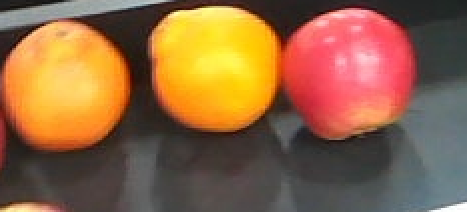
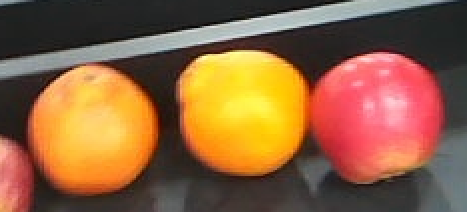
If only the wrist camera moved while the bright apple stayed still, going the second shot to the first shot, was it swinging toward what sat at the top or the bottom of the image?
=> The bottom
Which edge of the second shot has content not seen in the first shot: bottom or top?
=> Top
